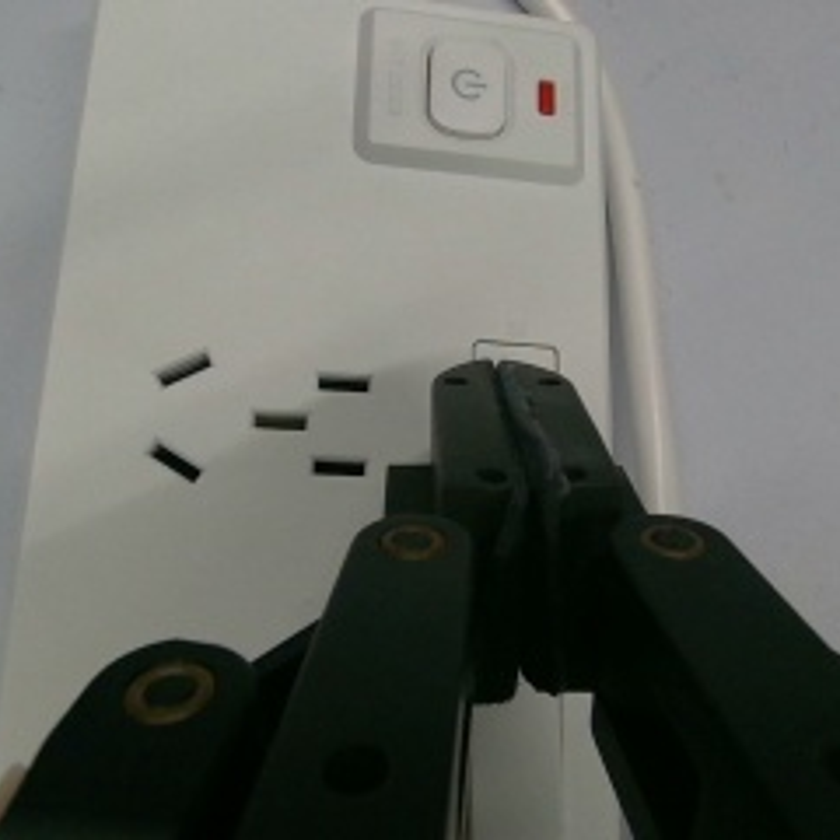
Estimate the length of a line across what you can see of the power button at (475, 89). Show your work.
Real size: about 1.3 cm
Opposite edges: (428, 89), (505, 89)
Size in the image = 505 - 428 = 77 px
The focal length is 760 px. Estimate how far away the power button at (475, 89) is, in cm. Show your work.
Distance from the camera = focal length * real size / size in the image = 760 * 1.3 / 77 = 12.8 cm
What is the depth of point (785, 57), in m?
0.168
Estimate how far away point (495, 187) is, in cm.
12.3
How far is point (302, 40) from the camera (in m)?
0.123
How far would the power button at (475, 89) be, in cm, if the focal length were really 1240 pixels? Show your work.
Distance from the camera = focal length * real size / size in the image = 1240 * 1.3 / 77 = 20.9 cm
